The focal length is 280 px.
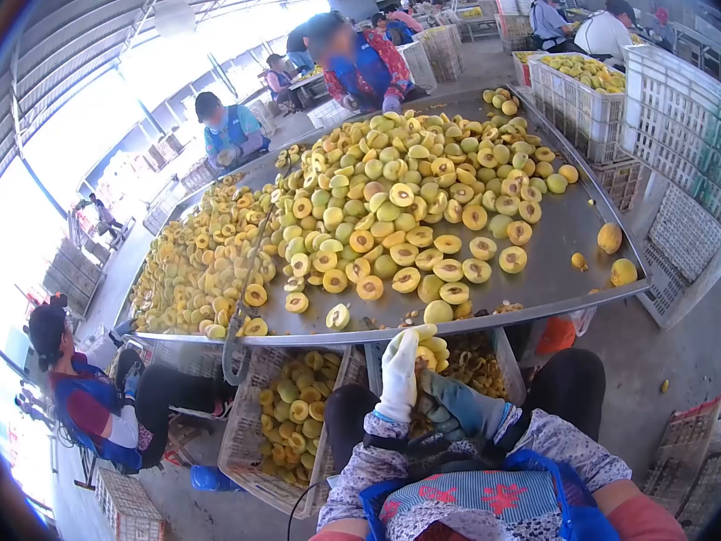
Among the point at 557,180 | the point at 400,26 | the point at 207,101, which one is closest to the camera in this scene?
the point at 557,180

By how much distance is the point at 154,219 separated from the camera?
1.77 meters

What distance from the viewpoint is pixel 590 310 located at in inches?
19.02

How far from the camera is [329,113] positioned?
1866 mm

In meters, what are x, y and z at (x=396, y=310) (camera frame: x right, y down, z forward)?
(0.076, 0.086, 0.586)

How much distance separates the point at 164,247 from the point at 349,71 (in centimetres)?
120.9

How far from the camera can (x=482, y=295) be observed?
0.53 m

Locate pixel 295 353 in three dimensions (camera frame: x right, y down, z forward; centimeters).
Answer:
(-22.6, 28.5, 90.9)

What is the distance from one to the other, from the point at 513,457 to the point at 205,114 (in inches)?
74.71

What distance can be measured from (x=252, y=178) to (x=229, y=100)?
8.29 m

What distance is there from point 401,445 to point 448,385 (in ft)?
0.39

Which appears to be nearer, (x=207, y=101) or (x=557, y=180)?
(x=557, y=180)

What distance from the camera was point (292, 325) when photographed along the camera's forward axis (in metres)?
0.68

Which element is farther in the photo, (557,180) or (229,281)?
(229,281)

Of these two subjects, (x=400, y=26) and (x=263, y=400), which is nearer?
(x=263, y=400)

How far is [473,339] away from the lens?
0.83 metres

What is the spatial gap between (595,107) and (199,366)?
1801 millimetres

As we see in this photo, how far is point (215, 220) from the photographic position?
103.8 centimetres

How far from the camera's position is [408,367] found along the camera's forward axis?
374 millimetres

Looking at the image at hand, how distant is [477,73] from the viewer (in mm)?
1732

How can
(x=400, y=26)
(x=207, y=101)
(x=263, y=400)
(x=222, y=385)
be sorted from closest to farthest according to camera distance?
(x=263, y=400) < (x=222, y=385) < (x=207, y=101) < (x=400, y=26)

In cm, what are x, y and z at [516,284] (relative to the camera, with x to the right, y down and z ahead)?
(32.9, 3.2, 52.3)

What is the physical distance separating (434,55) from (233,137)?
162.0 centimetres
